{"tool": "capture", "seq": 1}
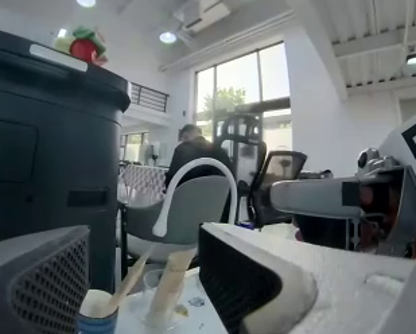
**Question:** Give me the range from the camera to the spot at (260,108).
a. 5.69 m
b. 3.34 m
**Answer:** a

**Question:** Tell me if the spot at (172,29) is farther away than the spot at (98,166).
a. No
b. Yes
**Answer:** b

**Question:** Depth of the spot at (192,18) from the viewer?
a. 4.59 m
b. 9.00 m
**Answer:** a

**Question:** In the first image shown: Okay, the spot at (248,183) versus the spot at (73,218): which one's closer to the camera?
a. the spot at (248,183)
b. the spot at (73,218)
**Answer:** b

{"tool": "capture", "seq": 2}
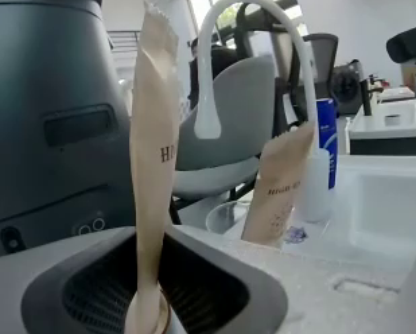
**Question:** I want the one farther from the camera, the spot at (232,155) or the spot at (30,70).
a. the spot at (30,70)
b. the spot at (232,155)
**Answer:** b

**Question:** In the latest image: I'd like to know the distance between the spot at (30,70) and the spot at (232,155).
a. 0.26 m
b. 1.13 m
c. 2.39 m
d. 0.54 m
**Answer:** d

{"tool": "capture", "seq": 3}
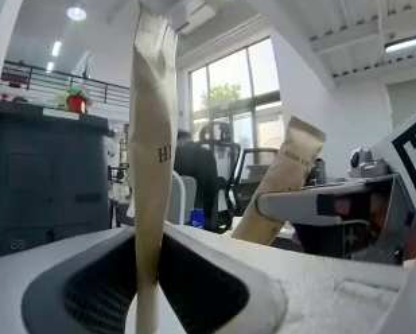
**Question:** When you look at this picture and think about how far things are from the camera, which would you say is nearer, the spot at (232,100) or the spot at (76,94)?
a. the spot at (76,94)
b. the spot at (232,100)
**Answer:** a

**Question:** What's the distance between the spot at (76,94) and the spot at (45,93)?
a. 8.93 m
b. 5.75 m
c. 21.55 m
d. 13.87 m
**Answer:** b

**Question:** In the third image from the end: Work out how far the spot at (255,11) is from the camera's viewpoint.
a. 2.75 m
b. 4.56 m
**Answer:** b

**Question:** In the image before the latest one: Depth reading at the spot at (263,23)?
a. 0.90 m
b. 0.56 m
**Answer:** a

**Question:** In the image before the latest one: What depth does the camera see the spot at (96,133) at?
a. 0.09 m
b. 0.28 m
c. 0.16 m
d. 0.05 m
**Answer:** b

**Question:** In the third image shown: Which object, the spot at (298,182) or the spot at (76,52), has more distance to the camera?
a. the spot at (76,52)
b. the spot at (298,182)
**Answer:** a

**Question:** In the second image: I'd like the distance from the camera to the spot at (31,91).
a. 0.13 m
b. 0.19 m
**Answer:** b

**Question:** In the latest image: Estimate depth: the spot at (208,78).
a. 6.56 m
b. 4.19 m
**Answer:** a

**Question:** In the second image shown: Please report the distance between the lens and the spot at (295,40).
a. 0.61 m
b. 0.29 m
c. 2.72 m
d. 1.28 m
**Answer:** b

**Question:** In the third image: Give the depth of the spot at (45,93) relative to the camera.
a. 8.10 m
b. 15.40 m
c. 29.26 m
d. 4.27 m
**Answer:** d

